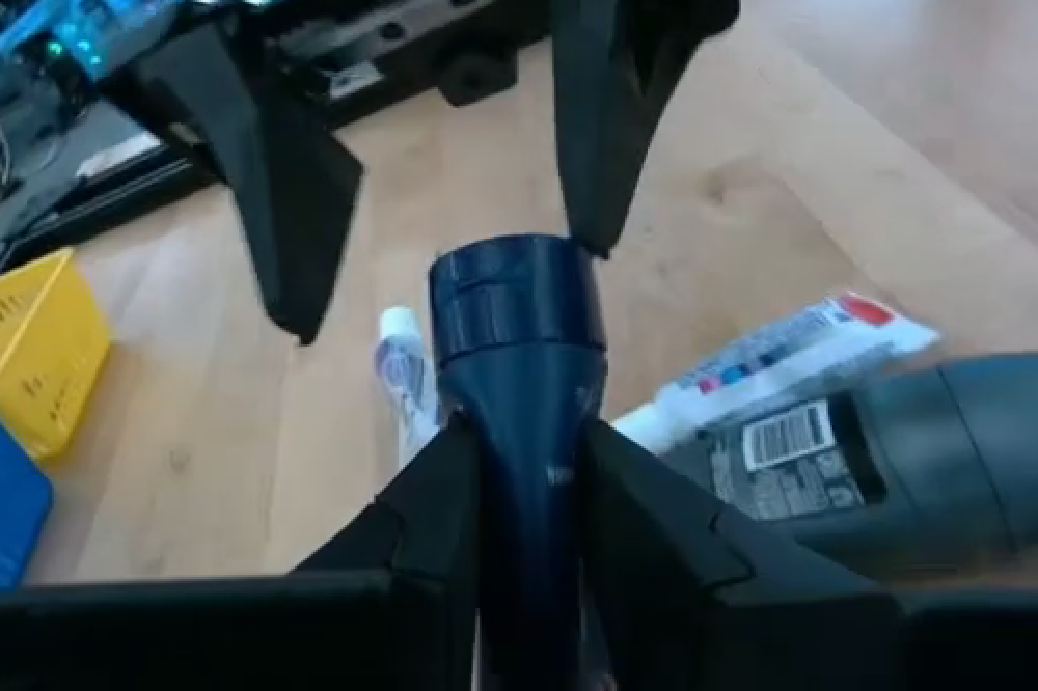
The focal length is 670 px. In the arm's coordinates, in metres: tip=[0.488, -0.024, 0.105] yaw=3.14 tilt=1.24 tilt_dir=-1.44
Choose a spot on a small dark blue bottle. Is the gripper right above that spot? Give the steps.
Small dark blue bottle: at (515, 349)
Where the gripper would land: (526, 441)
Offset right in the picture ≈ 0.005 m
Offset up in the picture ≈ 0.003 m
Picture right, in the arm's axes = (cos(yaw), sin(yaw)) = (cos(3.14), sin(3.14)) = (-1.000, 0.002)
Picture up, in the arm's axes = (-sin(yaw), cos(yaw)) = (-0.002, -1.000)
Move = offset right × picture right + offset up × picture up = 0.005 × (-1.000, 0.002) + 0.003 × (-0.002, -1.000) = (-0.005, -0.003) m
New position = tip + move = (0.488, -0.024) + (-0.005, -0.003) = (0.483, -0.027) m
Distance to move = √((-0.005)² + (-0.003)²) = 0.006 m
Lined up (within 0.02 m)? 0.006 < 0.02, so yes
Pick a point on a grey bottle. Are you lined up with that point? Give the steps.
Grey bottle: at (926, 443)
Where the gripper would land: (526, 441)
Offset right in the picture ≈ 0.076 m
Offset up in the picture ≈ 0.026 m
Picture right, in the arm's axes = (cos(yaw), sin(yaw)) = (cos(3.14), sin(3.14)) = (-1.000, 0.002)
Picture up, in the arm's axes = (-sin(yaw), cos(yaw)) = (-0.002, -1.000)
Move = offset right × picture right + offset up × picture up = 0.076 × (-1.000, 0.002) + 0.026 × (-0.002, -1.000) = (-0.076, -0.026) m
New position = tip + move = (0.488, -0.024) + (-0.076, -0.026) = (0.412, -0.050) m
Distance to move = √((-0.076)² + (-0.026)²) = 0.080 m
Lined up (within 0.02 m)? 0.080 ≥ 0.02, so no
